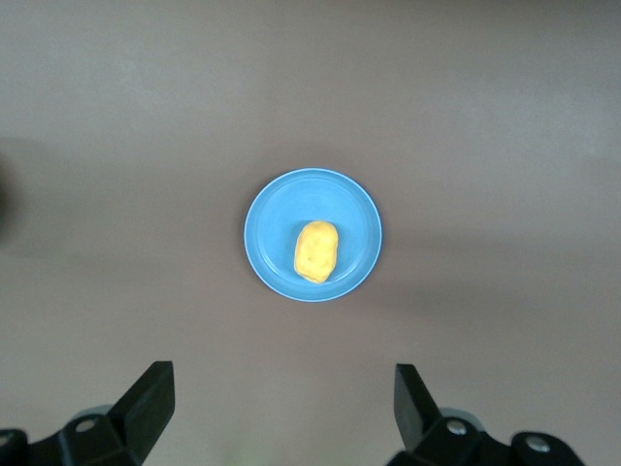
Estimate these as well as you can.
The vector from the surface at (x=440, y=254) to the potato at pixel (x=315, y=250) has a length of 196 mm.
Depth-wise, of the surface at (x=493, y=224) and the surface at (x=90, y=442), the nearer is the surface at (x=90, y=442).
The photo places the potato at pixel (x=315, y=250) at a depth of 520 mm.
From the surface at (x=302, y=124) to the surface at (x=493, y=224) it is 320 mm.
